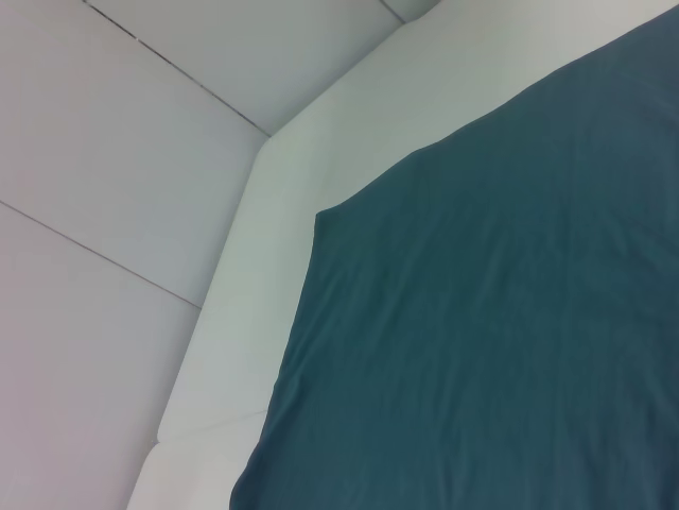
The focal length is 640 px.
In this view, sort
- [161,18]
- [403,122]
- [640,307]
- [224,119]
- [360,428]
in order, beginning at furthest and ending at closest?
1. [224,119]
2. [161,18]
3. [403,122]
4. [360,428]
5. [640,307]

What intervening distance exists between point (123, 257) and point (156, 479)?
1.120ft

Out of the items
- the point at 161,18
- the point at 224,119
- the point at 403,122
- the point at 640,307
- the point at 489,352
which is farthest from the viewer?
the point at 224,119

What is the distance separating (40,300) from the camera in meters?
0.899

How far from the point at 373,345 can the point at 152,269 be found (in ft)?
1.756

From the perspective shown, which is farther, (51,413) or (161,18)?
(161,18)

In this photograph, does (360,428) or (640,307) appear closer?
(640,307)

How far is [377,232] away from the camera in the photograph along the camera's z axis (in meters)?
0.707

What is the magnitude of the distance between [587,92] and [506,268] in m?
0.169

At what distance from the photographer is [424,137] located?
0.736 m

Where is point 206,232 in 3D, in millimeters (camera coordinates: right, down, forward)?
(-239, -44, 1098)

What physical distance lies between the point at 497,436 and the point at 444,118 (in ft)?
1.315

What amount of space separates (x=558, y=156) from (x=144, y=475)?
675 millimetres

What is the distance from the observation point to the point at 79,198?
0.976 meters

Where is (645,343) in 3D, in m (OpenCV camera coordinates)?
(0.176, 0.051, 0.382)

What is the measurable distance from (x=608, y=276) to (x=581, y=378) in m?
0.072

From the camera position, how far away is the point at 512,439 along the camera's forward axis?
1.385 feet

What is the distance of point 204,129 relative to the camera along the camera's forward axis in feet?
3.792

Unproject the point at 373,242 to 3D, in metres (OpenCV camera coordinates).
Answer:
(0.030, -0.017, 0.701)

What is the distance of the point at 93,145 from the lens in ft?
3.330

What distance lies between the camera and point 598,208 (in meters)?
0.466

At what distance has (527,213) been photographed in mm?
525

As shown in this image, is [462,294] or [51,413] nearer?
[462,294]
